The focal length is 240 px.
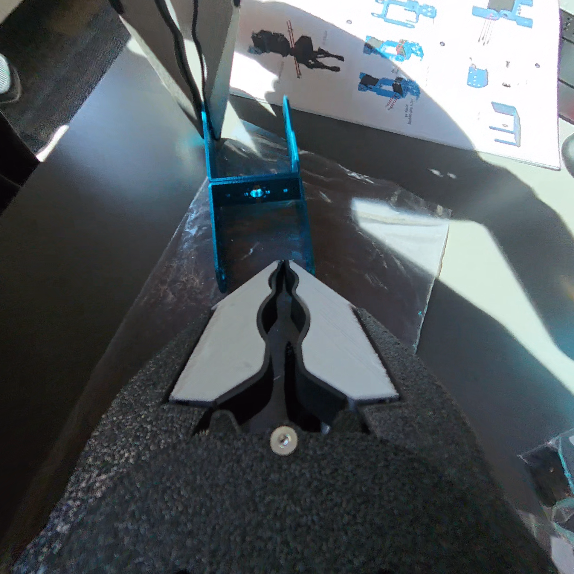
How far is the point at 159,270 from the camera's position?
0.155 meters

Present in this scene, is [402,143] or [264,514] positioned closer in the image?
[264,514]

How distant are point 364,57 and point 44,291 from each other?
0.297 metres

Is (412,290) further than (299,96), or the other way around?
(299,96)

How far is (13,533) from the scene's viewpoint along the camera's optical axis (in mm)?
120

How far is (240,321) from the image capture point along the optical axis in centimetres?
8.9

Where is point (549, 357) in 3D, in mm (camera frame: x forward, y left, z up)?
(166, -181, -49)

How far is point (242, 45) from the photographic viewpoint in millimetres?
197

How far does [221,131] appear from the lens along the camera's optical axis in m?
0.167

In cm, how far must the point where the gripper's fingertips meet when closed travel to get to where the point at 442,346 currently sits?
11.9

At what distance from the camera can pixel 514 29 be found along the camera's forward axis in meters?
0.222

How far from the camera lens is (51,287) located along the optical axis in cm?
14.6

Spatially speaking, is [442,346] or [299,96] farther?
[299,96]

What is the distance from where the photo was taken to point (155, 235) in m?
0.159

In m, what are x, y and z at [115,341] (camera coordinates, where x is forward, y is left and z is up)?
(0.143, 0.102, -0.032)

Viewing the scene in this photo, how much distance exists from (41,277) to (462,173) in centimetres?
30.5

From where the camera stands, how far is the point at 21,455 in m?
0.127

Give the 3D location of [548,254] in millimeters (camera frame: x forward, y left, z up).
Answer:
(184, -199, 25)

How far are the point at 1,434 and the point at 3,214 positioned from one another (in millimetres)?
130

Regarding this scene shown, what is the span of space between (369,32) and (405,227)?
18.2 centimetres

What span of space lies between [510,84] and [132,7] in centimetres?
29.3

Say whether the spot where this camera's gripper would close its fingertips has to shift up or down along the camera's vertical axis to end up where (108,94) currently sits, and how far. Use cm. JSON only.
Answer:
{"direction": "up", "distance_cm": 12.7}

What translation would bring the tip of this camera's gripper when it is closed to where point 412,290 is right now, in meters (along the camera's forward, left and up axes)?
(0.016, -0.088, -0.018)

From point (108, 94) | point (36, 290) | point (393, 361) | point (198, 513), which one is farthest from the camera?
point (108, 94)

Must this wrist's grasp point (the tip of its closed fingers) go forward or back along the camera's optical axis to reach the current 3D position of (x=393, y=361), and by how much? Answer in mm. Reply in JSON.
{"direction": "back", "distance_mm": 79}

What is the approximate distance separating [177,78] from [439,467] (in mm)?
206

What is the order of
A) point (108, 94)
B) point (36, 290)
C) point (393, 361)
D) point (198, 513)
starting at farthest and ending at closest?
point (108, 94), point (36, 290), point (393, 361), point (198, 513)
